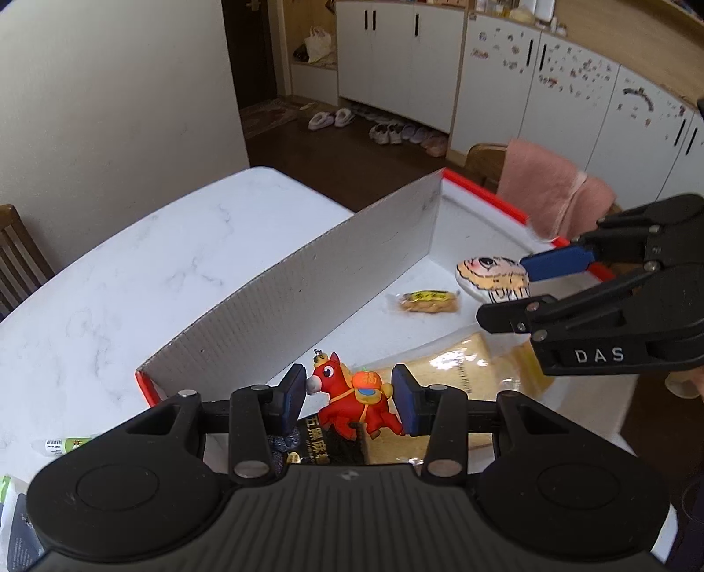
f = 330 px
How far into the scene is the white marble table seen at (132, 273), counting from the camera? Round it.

About 14 inches.

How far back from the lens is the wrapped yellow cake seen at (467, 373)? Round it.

About 8 inches.

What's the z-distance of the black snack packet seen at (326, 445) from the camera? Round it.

About 8 inches.

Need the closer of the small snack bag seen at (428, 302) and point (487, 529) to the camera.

Point (487, 529).

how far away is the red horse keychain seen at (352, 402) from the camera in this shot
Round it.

About 6 inches.

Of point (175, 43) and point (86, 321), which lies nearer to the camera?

Point (86, 321).

